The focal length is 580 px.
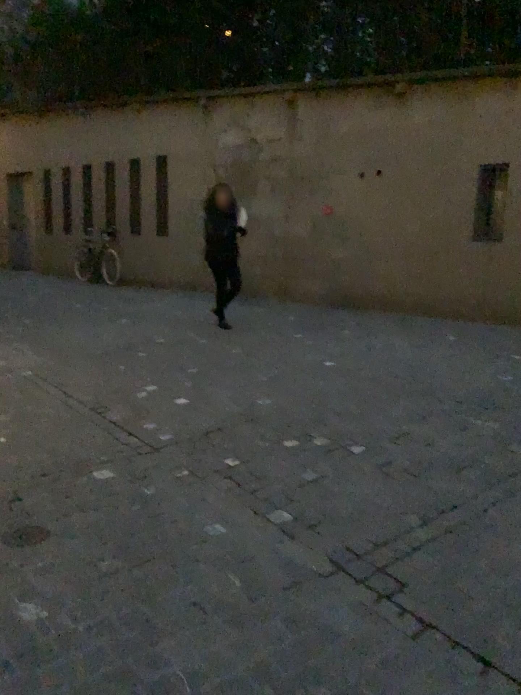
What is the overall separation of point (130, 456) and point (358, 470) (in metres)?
1.30

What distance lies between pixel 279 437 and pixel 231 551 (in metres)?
1.31

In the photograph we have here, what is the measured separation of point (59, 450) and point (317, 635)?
6.71 ft

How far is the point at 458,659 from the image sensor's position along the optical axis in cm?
179

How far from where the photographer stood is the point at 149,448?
3.47 m

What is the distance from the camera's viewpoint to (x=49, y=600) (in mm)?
2021

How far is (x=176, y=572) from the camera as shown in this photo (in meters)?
2.21

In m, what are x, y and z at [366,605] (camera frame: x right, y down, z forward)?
(0.38, 0.94, 2.05)

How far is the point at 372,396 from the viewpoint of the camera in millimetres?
4430

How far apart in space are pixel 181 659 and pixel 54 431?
7.38 ft

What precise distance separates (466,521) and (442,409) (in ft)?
5.10

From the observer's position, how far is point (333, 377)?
196 inches

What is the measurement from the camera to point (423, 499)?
281 centimetres

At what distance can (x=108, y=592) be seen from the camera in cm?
207

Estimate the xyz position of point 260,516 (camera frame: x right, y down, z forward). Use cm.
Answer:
(1, 82, 269)

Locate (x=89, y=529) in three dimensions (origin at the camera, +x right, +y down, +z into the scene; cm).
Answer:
(-74, 83, 253)

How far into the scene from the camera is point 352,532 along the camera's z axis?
2.55 metres

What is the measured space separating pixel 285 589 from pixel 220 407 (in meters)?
2.20
